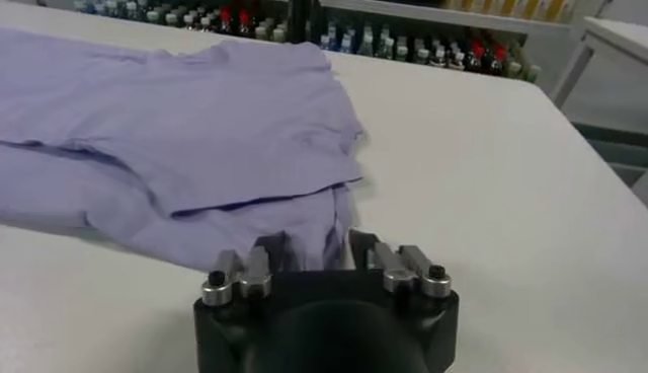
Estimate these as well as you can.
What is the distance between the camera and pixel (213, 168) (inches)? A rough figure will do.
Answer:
About 11 inches.
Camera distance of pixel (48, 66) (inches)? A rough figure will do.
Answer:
I'd estimate 16 inches.
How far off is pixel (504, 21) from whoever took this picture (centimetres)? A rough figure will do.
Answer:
Roughly 116 centimetres from the viewpoint.
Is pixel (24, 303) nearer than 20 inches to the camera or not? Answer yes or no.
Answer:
yes
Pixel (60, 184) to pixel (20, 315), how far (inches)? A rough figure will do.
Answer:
4 inches or so.
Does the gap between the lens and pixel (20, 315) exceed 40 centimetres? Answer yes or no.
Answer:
no
